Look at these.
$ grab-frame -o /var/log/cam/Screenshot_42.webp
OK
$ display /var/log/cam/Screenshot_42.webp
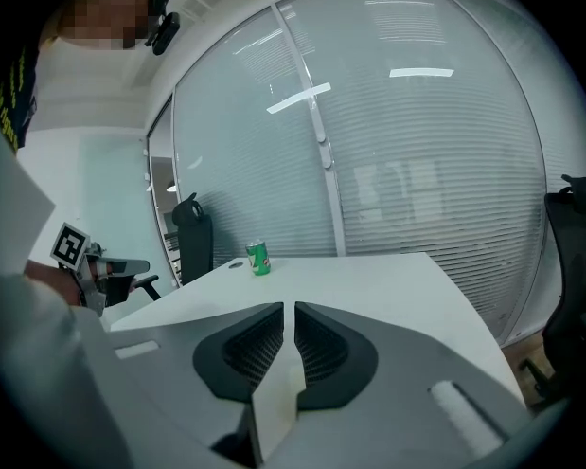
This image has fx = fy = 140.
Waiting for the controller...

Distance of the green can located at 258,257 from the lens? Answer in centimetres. 43.7 cm
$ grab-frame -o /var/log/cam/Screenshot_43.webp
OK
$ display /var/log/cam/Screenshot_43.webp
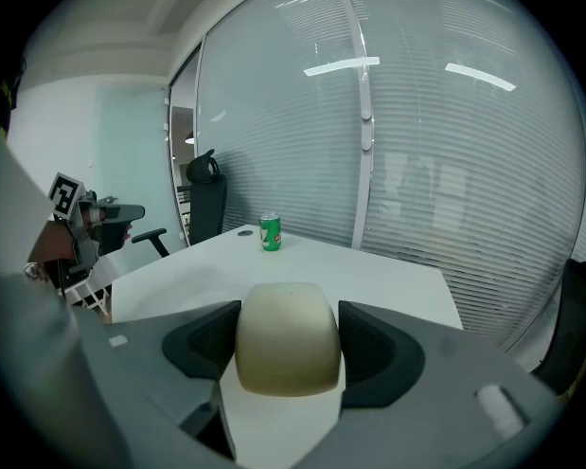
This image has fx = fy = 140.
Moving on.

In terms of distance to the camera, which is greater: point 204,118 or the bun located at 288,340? Point 204,118
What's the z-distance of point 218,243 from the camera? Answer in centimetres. 49.8 cm
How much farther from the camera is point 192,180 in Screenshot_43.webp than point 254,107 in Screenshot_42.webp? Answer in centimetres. 23.8 cm
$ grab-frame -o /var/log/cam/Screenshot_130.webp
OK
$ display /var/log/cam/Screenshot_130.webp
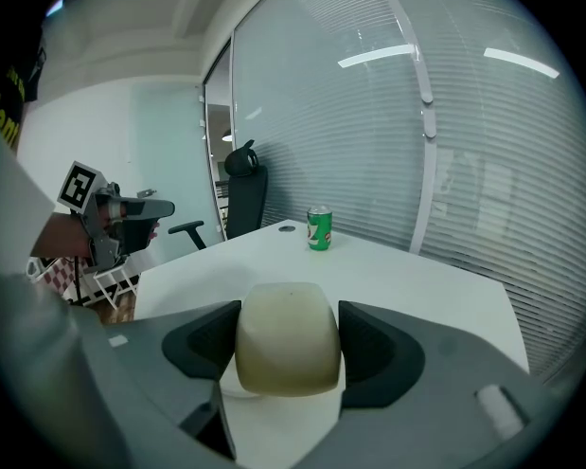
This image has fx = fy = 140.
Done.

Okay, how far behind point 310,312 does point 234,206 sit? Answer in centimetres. 76.1 cm
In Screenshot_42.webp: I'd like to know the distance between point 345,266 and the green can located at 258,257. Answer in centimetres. 26.5 cm
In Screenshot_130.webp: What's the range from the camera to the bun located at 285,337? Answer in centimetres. 6.1 cm
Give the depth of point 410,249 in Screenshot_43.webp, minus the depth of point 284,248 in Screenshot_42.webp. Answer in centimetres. -24.7 cm
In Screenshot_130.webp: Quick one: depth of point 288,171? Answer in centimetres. 65.7 cm
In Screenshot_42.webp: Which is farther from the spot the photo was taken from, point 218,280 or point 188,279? Point 188,279
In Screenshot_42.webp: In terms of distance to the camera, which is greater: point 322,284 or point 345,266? Point 345,266
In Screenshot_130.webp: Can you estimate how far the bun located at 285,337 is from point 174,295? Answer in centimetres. 31.6 cm
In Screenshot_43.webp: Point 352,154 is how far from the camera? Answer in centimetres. 40.7 cm
